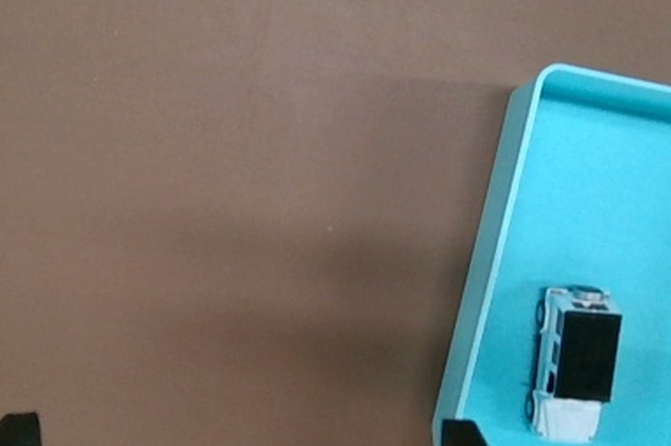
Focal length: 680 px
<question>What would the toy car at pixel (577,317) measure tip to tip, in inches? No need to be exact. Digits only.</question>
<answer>5</answer>
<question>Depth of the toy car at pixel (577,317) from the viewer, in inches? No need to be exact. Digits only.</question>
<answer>20</answer>
